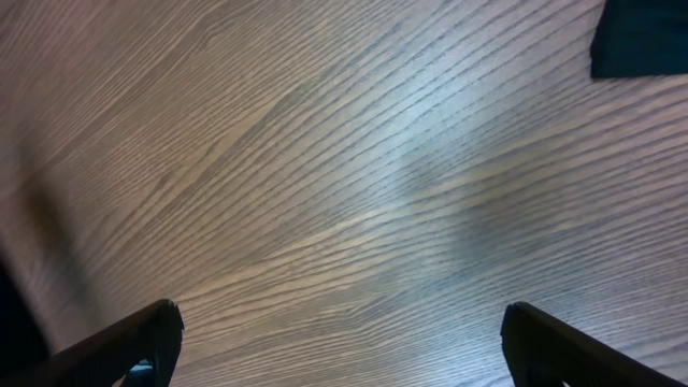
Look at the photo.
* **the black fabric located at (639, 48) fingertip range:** 10.0 inches
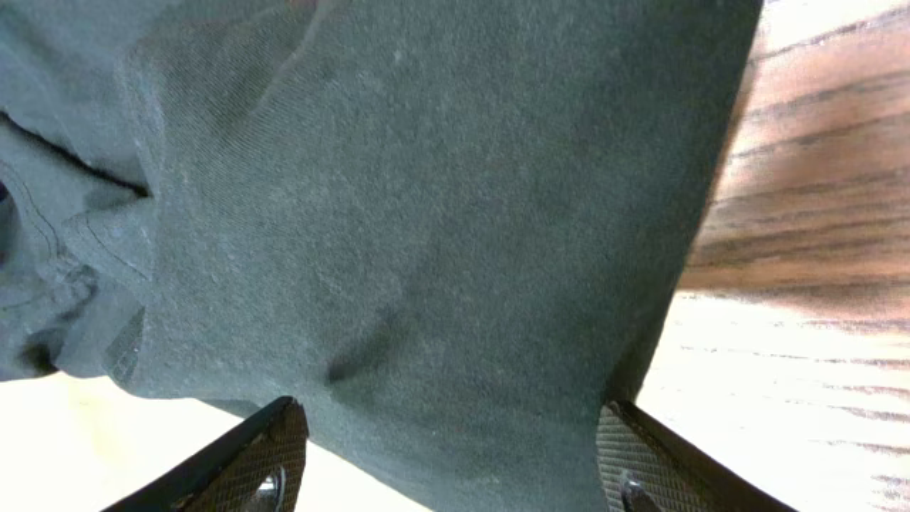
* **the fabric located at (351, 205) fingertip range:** 2.7 inches
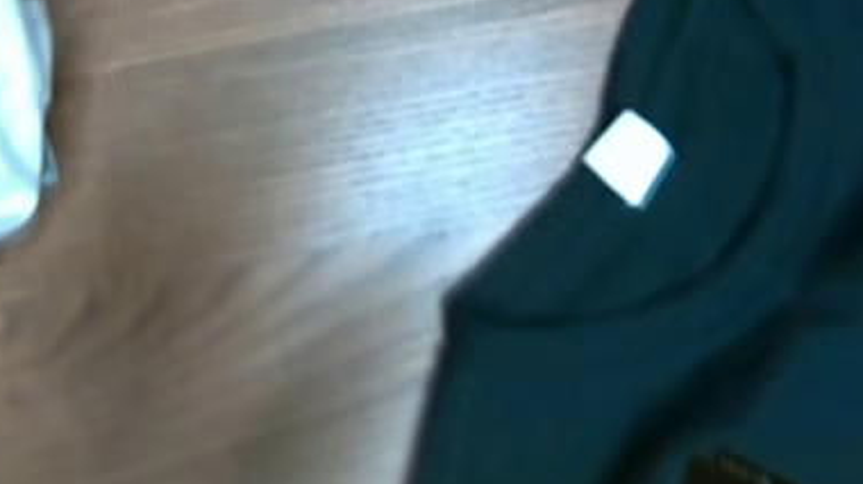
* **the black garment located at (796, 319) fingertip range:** 11.5 inches
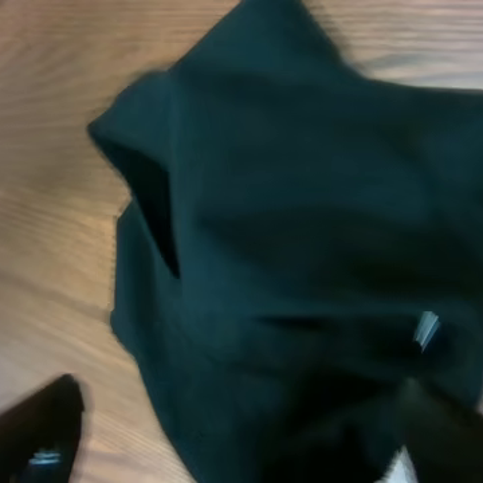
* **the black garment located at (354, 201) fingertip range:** 5.8 inches
